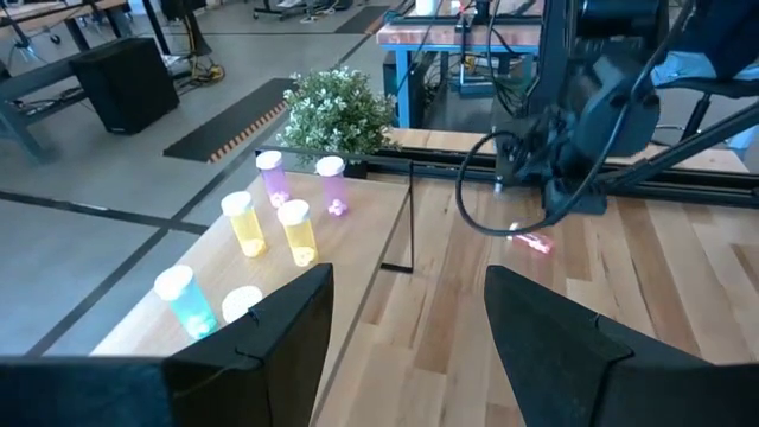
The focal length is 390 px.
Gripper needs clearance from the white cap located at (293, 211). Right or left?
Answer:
right
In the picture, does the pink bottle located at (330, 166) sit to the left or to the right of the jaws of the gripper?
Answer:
left
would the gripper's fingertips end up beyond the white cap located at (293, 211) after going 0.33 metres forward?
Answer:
yep
